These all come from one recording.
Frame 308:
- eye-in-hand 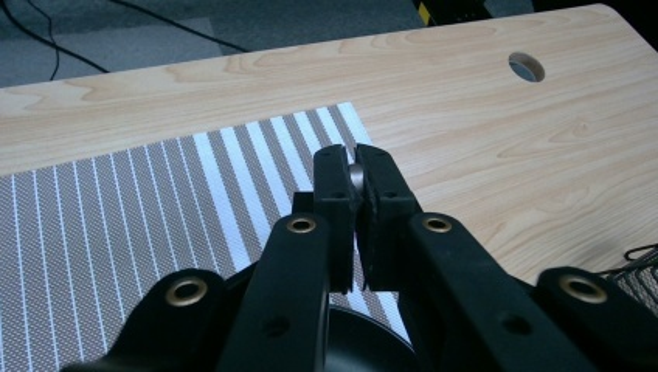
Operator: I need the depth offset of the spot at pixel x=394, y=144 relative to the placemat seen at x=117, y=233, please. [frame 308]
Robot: The gap is 82mm.
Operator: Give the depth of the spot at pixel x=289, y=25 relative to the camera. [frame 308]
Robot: Estimated at 1299mm.
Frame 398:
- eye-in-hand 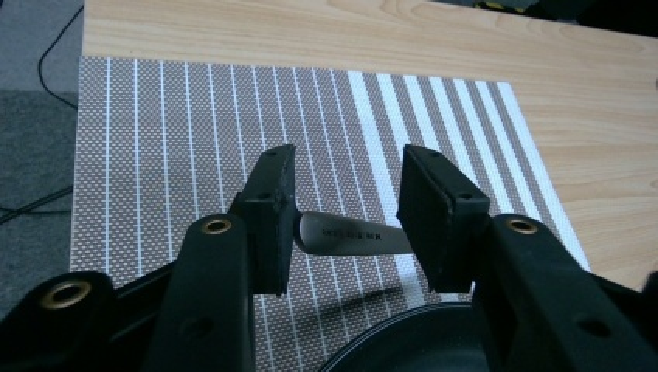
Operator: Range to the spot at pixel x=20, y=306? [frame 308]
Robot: It's 210mm away.
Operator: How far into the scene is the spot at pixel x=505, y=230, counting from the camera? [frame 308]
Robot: Depth: 303mm.
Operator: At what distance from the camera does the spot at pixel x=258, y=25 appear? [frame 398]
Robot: The depth is 220mm.
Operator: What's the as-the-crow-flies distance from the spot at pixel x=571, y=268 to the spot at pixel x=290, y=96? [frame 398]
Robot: The distance is about 175mm.
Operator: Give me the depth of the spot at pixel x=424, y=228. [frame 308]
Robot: 76mm, roughly.
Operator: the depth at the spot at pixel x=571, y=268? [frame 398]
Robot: Around 62mm.
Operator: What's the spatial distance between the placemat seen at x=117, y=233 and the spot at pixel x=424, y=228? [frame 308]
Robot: It comes to 238mm.
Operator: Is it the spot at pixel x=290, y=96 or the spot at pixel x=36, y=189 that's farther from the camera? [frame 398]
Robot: The spot at pixel x=36, y=189, by depth.
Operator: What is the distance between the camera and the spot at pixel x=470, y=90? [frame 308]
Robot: 375mm or so.
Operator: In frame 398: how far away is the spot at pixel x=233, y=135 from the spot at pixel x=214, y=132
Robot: 10mm or so.
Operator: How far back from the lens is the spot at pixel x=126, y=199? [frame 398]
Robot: About 157mm.
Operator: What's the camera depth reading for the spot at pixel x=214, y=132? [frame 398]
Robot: It's 183mm away.
